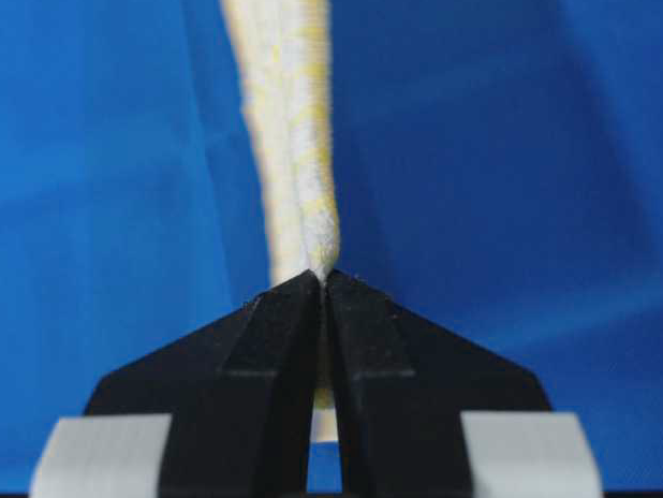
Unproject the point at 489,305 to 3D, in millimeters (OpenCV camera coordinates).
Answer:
(64, 23, 281)

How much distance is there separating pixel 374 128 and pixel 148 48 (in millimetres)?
132

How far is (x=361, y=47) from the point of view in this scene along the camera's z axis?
1.084 ft

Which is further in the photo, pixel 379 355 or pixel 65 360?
pixel 65 360

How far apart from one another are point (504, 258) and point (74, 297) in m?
0.195

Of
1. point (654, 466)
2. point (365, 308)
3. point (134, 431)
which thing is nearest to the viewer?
point (134, 431)

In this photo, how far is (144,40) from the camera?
0.363 meters

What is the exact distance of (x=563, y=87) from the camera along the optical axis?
0.308 metres

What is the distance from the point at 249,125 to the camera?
0.332 meters

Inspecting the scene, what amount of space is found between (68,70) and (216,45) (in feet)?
0.275

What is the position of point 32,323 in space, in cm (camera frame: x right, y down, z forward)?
(-13.9, 3.5, 32.3)

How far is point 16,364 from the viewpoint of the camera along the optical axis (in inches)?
12.47

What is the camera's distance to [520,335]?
0.895ft

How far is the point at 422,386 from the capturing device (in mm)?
83

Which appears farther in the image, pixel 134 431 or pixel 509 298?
pixel 509 298

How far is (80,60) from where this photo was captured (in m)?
0.368

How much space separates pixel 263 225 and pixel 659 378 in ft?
0.559

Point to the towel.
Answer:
(291, 122)
